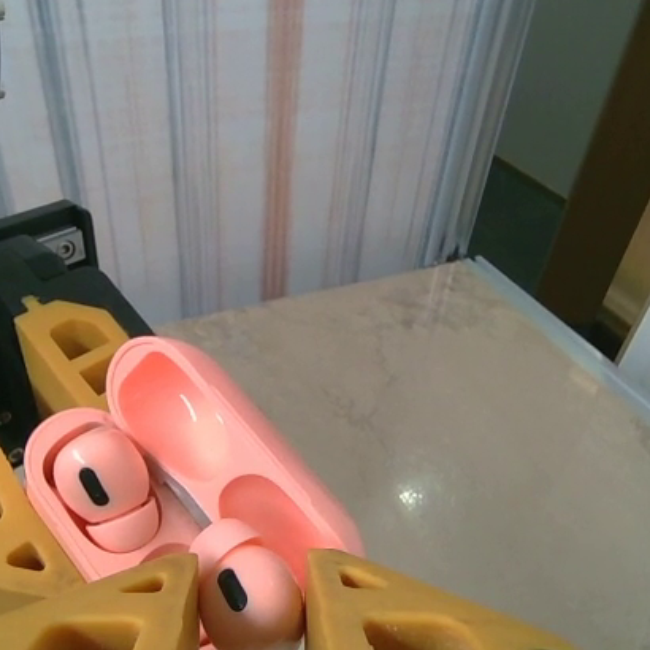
The breadth of the seated earbud seen at (100, 473) is about 0.5 inches.
The object referred to as the seated earbud seen at (100, 473) is roughly 0.8 inches long.
Relative to the camera, the seated earbud seen at (100, 473) sits at a depth of 4.1 inches.
